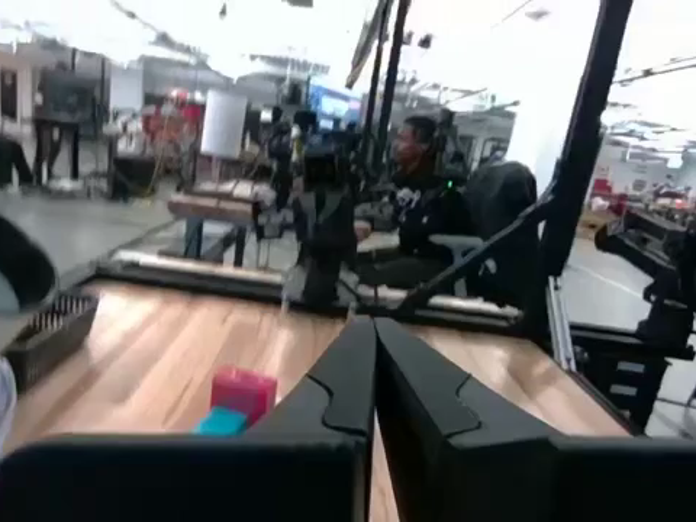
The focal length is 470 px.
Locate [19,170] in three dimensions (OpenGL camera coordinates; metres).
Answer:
(-3.303, 0.911, -4.563)

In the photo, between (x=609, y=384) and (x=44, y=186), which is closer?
(x=609, y=384)

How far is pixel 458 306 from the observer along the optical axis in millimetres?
851

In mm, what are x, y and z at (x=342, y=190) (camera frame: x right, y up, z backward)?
(-8, 100, -672)

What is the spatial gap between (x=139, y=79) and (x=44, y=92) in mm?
1026

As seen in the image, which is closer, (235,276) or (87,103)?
(235,276)

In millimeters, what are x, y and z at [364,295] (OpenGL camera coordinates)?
(28, -59, -814)

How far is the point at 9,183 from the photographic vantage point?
4502mm

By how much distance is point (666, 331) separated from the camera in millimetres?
831

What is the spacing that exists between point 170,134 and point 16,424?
489.6 cm

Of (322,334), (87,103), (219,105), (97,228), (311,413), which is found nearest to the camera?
(311,413)

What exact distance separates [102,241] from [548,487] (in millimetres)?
4262

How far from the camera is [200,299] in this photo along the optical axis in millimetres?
755

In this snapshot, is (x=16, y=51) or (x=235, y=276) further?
(x=16, y=51)

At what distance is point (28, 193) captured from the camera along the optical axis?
4.751 metres

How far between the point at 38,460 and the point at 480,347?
0.732 metres

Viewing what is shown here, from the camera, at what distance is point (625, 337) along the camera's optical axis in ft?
2.740

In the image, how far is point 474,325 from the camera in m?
0.797

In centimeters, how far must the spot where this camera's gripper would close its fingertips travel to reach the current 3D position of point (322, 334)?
58.0

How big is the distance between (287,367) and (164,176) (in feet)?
15.829

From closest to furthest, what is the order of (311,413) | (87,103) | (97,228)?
(311,413) < (97,228) < (87,103)

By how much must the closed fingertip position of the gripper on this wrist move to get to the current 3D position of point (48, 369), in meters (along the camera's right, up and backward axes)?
(-0.320, -0.093, -0.366)

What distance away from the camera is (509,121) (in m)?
4.384

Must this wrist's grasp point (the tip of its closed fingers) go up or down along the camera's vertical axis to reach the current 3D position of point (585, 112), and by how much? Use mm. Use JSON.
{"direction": "up", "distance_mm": 249}

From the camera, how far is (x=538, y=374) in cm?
64.7

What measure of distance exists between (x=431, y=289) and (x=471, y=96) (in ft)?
13.315

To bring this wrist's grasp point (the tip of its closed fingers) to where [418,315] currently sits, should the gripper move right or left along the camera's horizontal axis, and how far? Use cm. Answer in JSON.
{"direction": "right", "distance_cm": 11.2}
